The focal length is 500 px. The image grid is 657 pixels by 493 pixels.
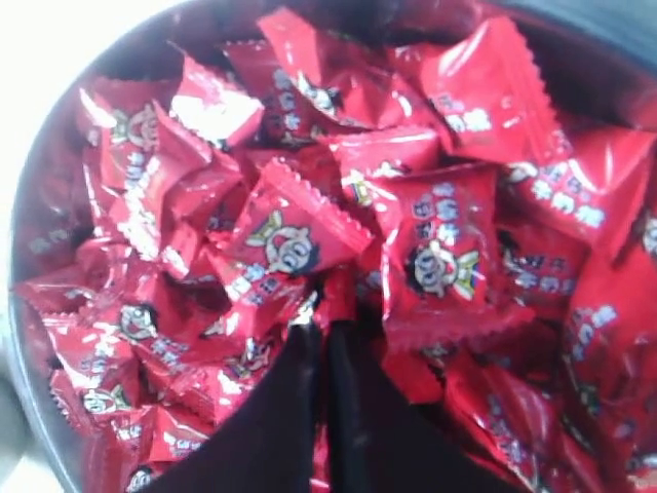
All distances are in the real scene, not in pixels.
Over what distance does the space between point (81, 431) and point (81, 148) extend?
10.6 centimetres

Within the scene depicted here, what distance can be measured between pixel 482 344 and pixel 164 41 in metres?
0.099

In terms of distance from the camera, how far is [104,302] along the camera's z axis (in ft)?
0.485

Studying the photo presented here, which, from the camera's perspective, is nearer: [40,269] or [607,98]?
[607,98]

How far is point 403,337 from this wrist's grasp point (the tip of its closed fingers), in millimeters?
23

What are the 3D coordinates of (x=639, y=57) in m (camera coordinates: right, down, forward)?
(0.043, -0.023, 0.071)

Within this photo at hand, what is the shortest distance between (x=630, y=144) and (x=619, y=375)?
4.4 cm

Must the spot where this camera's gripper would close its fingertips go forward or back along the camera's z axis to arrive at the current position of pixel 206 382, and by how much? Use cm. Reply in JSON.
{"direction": "forward", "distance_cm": 2.9}

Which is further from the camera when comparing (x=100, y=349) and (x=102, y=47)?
(x=100, y=349)

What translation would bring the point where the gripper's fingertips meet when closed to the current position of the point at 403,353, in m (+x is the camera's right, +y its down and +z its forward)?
(0.020, 0.001, 0.009)

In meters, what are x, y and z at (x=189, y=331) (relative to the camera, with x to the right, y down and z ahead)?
(-0.041, 0.031, 0.150)

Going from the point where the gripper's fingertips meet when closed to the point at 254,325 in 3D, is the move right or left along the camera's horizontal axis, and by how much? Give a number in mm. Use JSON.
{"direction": "left", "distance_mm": 19}

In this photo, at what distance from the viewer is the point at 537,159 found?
97 millimetres

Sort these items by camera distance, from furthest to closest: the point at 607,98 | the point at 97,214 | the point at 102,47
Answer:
1. the point at 97,214
2. the point at 102,47
3. the point at 607,98

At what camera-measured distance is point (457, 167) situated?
0.338 ft

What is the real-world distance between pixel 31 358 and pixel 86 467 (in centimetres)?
4.6

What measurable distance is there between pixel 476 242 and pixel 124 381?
123 millimetres

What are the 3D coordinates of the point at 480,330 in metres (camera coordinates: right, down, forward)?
(0.033, 0.022, 0.108)

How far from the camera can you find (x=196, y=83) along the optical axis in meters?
0.116

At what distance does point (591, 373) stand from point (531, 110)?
2.15 inches

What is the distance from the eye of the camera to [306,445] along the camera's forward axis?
7.0cm

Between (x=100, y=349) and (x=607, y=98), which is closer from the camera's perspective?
(x=607, y=98)

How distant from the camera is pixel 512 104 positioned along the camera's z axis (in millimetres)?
90

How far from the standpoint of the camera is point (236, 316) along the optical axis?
137 mm

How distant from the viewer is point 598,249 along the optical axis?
0.338 feet

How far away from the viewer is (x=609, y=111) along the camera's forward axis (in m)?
0.096

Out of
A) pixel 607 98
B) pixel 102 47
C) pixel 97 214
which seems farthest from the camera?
pixel 97 214
